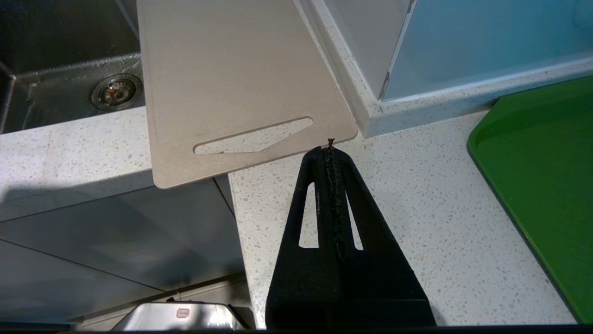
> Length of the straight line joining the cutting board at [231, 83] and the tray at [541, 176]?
0.402 m
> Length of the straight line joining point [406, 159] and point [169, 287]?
0.894 m
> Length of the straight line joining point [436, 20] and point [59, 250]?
0.620 m
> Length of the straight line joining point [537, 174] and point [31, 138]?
0.622 m
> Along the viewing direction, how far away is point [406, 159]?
0.350 m
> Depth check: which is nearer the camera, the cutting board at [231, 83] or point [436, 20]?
point [436, 20]
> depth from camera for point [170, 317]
0.819 m
